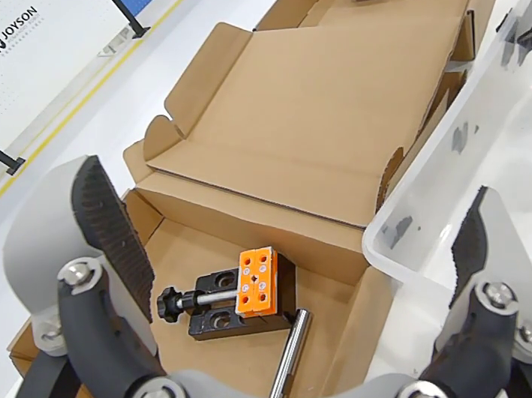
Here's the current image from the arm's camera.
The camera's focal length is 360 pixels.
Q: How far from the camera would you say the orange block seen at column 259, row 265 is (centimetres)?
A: Looks like 31.3 centimeters.
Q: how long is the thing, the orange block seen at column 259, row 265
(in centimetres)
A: I make the orange block seen at column 259, row 265 about 5.6 centimeters.
